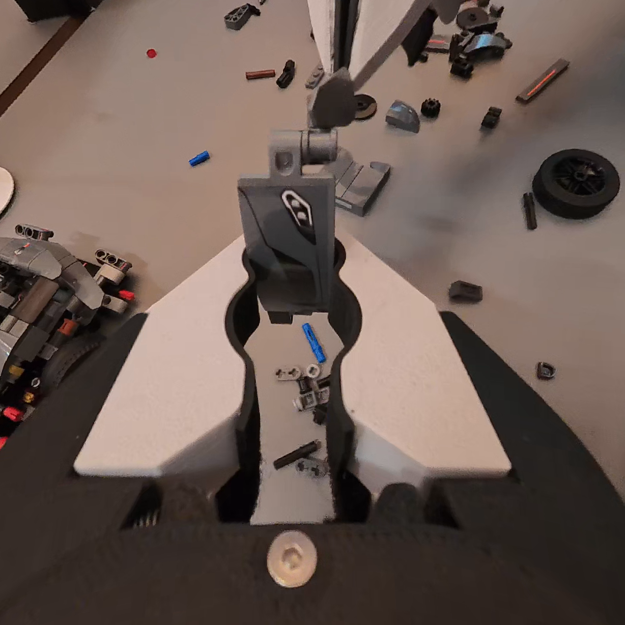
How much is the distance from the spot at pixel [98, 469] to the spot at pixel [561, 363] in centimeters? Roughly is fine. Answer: 23 cm
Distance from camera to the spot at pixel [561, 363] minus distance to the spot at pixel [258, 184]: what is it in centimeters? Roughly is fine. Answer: 13 cm
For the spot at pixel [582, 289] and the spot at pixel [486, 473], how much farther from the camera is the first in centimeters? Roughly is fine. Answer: 17 cm
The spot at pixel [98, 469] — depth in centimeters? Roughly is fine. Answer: 6 cm
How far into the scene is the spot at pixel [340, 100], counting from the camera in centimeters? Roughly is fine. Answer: 9 cm
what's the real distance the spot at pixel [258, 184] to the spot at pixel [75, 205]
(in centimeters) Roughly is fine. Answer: 26 cm
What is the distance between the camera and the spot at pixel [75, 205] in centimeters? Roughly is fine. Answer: 29 cm
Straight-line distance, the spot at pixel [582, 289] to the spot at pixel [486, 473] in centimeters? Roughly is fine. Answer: 21 cm
